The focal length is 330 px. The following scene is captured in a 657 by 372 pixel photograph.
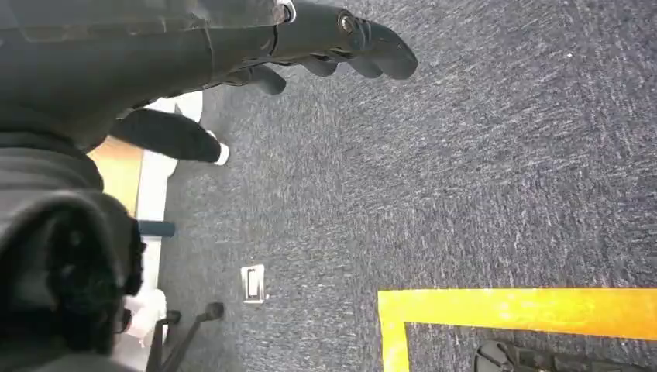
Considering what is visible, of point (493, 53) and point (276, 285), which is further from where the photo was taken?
point (276, 285)

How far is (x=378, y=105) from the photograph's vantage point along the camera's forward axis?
673 millimetres

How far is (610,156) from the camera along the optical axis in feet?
1.34

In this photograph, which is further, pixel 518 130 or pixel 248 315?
pixel 248 315

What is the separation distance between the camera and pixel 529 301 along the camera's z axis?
1.456 ft

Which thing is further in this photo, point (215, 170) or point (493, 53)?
point (215, 170)

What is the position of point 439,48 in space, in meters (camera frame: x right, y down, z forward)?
(0.190, -0.251, 0.595)

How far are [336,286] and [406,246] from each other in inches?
7.73

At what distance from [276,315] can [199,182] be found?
65.7 centimetres

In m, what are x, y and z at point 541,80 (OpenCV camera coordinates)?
(0.300, -0.154, 0.475)

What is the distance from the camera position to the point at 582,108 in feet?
1.44

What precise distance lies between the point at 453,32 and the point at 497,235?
1.178 ft

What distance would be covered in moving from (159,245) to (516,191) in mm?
1455

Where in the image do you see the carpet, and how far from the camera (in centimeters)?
(481, 155), 51.7 centimeters

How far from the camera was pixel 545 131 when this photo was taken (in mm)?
462

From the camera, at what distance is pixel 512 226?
0.47 metres

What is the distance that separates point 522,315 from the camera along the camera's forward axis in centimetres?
44.7

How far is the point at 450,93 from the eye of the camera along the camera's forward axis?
56.8cm
